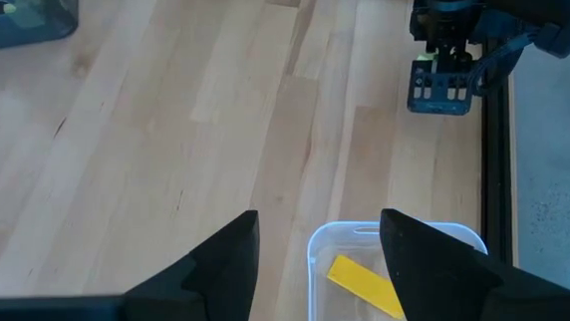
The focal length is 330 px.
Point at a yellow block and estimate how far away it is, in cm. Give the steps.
Position in the image: (370, 287)
Edges: (363, 298), (377, 274)
Size in the image = √((377 - 363)² + (298 - 274)²) = 28 px
True size ≈ 2.6 cm
Distance = focal length × true size / size in the image = 330 × 2.6 / 28 = 30.6 cm
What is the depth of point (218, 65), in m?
0.400
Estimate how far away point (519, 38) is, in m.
0.216
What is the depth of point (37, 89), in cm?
39.0
